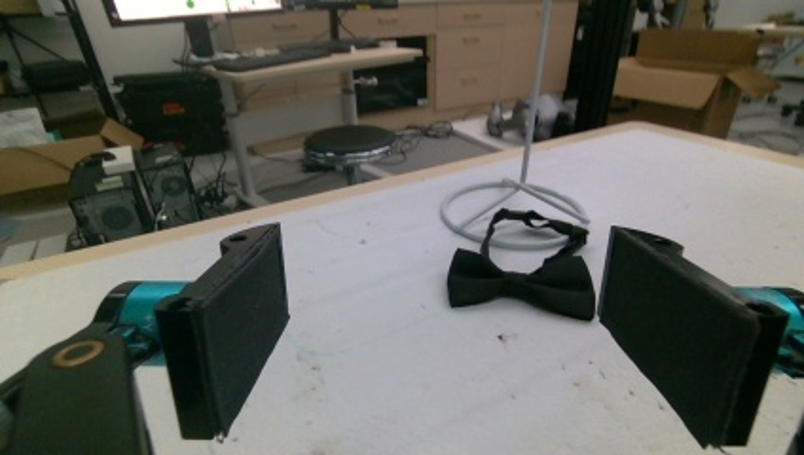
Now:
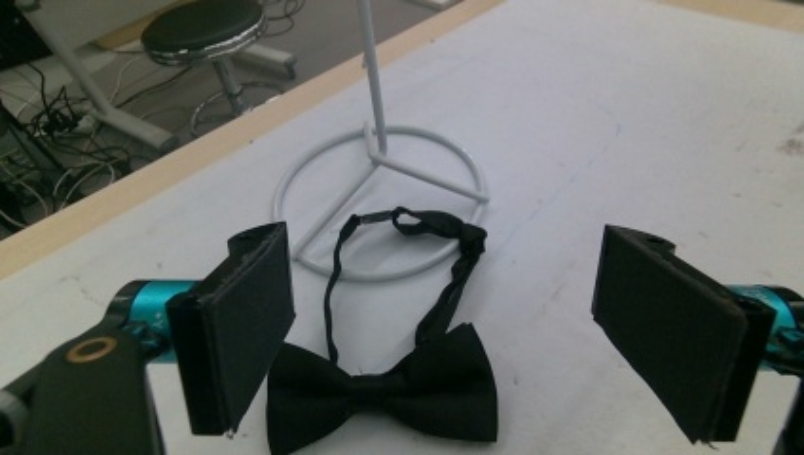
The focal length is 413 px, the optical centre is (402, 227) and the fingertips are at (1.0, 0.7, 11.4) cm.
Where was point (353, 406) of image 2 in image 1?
[504, 285]
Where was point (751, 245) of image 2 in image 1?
[784, 271]
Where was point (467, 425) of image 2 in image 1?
[575, 306]
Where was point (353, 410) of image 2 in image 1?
[502, 291]
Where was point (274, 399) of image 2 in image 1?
[454, 275]
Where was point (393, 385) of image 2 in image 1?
[530, 278]
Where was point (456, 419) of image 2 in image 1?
[568, 301]
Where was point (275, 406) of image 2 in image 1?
[453, 279]
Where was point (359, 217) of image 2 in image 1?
[506, 210]
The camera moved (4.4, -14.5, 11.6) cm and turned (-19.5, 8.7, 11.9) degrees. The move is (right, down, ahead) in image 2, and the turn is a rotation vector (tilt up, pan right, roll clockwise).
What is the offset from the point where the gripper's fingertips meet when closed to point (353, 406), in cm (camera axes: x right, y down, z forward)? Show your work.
In image 1: (504, 285)
Lens distortion: small
Without the rotation = (504, 285) rotated by (19.5, -8.7, -11.9) degrees = (435, 128)
Disparity in y = 128 - 406 = -278 px
Pixels from centre = 128 - 227 = -99 px
Depth = (focal length * move down - pixels from centre * move ahead) / disparity = (413 * (-14.5) - (-99) * 11.6) / (-278) = (-5988.5 - (-1148.4)) / (-278) = -4840.1 / (-278) = 17.4 cm
Right of the camera = (x - centre x) * depth / focal length = (353 - 402) * 17.4 / 413 = -2.1 cm
Down from the camera = (y - centre y) * depth / focal length = (406 - 227) * 17.4 / 413 = 7.5 cm
From the fingertips = (right, down, depth) - fingertips = (-2.1, 7.5, 17.4) - (1.0, 0.7, 11.4) = (-3.1, 6.8, 6.0) cm
Is that point where the fingertips would close? no
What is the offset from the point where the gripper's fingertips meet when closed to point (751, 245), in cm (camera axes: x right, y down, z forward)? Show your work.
In image 1: (784, 271)
Lens distortion: small
Without the rotation = (784, 271) rotated by (19.5, -8.7, -11.9) degrees = (684, 63)
Disparity in y = 63 - 245 = -182 px
Pixels from centre = 63 - 227 = -164 px
Depth = (focal length * move down - pixels from centre * move ahead) / disparity = (413 * (-14.5) - (-164) * 11.6) / (-182) = (-5988.5 - (-1902.4)) / (-182) = -4086.1 / (-182) = 22.5 cm
Right of the camera ≈ 19.3 cm
Down from the camera ≈ 1.0 cm
From the fingertips = (right, down, depth) - fingertips = (19.3, 1.0, 22.5) - (1.0, 0.7, 11.4) = (18.3, 0.3, 11.1) cm
Is that point where the fingertips would close? no
